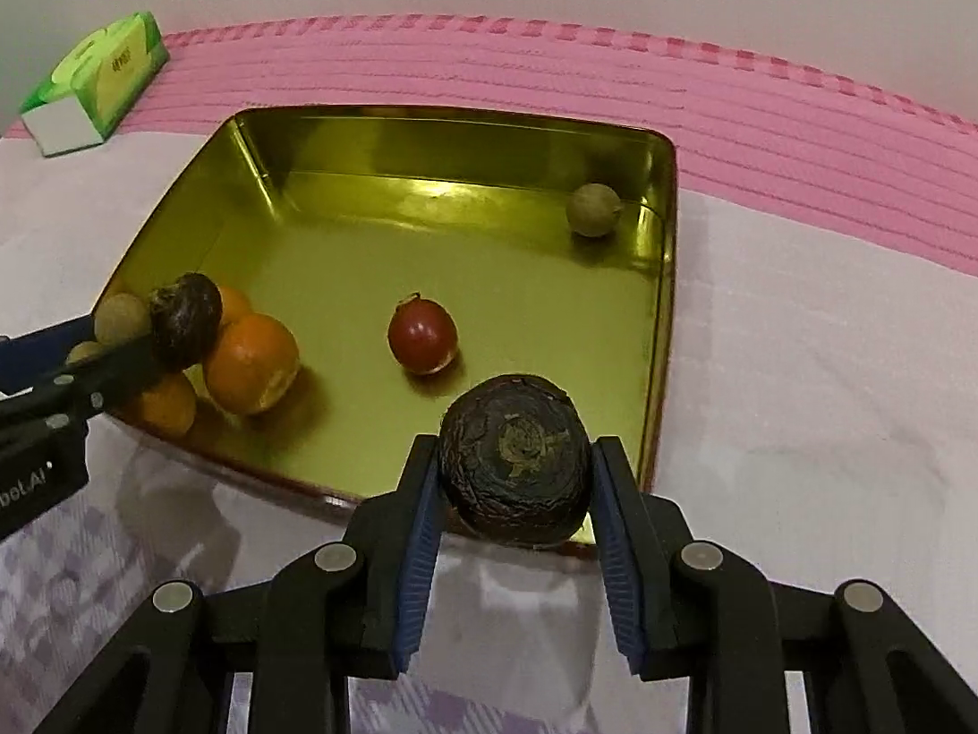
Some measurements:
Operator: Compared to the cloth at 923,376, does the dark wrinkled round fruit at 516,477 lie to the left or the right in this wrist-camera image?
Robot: Left
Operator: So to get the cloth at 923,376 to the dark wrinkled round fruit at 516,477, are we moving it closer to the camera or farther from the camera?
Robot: Closer
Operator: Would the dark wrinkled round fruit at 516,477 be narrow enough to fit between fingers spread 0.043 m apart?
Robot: Yes
